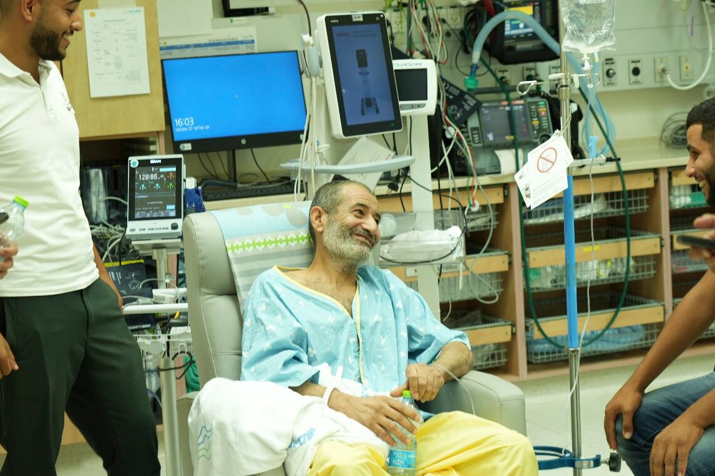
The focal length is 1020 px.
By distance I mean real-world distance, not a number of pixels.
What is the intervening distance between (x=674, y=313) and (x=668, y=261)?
83.4 inches

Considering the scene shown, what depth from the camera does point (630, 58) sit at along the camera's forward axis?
5.08m

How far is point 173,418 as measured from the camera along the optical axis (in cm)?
318

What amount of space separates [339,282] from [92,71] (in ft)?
4.95

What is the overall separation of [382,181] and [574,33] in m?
1.21

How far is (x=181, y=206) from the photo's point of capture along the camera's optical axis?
305cm

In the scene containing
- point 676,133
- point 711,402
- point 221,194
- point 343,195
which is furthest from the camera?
point 676,133

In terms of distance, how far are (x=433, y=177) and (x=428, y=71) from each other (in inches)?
40.5

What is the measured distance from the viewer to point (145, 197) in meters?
3.05

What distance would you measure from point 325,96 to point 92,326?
1.07 metres

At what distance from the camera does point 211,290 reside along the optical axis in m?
2.75

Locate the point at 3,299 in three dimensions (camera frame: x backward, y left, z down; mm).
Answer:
(-2308, 809, 142)

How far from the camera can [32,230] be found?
2302 millimetres

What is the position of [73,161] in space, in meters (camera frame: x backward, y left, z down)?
(-2.45, 0.69, -0.19)

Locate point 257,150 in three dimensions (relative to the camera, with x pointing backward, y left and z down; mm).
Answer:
(-4567, 451, -395)

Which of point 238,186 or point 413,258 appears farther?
point 238,186

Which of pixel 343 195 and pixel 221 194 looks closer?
pixel 343 195

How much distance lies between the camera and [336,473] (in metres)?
2.17

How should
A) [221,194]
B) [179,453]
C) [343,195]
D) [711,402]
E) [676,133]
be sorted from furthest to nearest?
[676,133]
[221,194]
[179,453]
[343,195]
[711,402]

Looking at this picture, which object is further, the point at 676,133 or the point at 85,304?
the point at 676,133

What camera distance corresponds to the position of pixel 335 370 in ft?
8.69

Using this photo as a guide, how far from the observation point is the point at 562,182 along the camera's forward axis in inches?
108

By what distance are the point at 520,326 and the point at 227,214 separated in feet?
6.33
